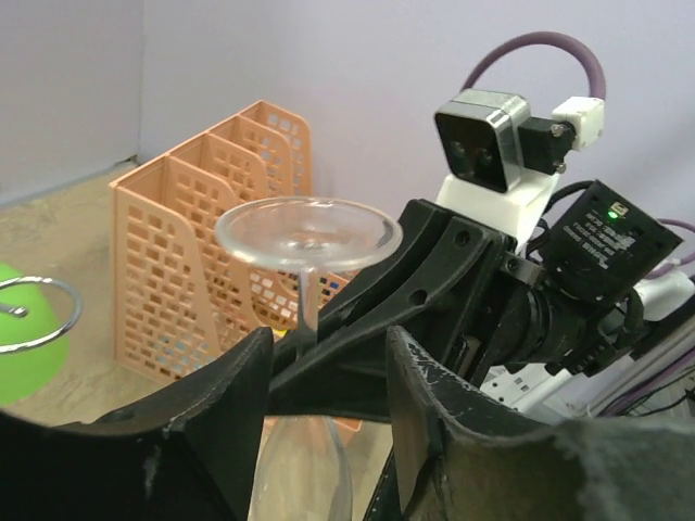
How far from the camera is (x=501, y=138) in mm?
184

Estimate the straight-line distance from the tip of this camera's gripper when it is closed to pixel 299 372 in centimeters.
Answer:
3.5

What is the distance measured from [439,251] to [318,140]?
0.60 meters

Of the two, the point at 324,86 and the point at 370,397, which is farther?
the point at 324,86

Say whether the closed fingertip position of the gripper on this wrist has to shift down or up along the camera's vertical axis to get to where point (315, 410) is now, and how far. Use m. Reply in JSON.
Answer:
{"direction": "down", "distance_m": 0.039}

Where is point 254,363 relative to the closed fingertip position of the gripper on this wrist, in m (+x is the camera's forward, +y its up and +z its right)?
(-0.032, -0.002, -0.019)

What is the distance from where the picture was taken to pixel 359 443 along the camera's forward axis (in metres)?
0.58

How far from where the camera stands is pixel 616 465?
0.102 feet

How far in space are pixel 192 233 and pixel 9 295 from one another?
143mm

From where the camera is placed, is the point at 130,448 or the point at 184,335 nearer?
the point at 130,448

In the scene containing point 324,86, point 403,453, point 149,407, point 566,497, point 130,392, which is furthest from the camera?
point 324,86

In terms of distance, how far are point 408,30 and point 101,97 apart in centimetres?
56.0

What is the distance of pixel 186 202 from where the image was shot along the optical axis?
1.550 ft

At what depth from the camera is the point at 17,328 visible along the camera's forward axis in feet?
0.95

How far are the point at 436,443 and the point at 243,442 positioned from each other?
0.187 ft

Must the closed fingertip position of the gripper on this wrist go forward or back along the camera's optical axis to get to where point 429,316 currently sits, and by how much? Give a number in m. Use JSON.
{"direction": "forward", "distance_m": 0.043}

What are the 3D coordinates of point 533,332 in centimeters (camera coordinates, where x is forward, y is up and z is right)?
(23.3, -3.8, 10.0)

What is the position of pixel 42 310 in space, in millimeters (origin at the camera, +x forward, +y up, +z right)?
(309, -35, -229)

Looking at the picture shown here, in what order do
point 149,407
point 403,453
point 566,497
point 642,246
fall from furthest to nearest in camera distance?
point 642,246
point 403,453
point 149,407
point 566,497

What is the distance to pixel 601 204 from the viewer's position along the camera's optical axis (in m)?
0.23

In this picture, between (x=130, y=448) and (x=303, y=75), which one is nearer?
(x=130, y=448)

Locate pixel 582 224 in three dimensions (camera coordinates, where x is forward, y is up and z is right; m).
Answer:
(0.237, 0.023, 0.130)

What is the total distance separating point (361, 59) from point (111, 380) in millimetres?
575

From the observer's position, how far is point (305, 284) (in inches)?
6.14

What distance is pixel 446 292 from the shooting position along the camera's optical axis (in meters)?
0.19

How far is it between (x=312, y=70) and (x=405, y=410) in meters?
0.69

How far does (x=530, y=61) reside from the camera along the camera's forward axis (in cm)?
58.4
